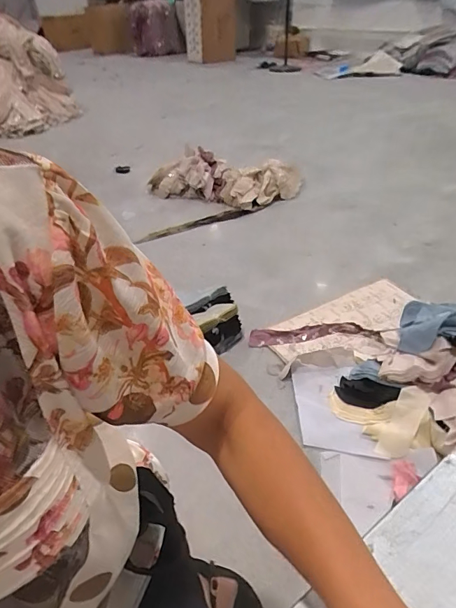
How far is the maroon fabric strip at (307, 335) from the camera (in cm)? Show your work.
Endpoints: (248, 338), (380, 332)
Actual size: about 37.9 cm
Apparent size = sqrt((380 - 248)^2 + (338 - 332)^2) = 132 px
Focal length: about 400 px
Depth = focal length * actual size / apparent size = 400 * 37.9 / 132 = 114.8 cm
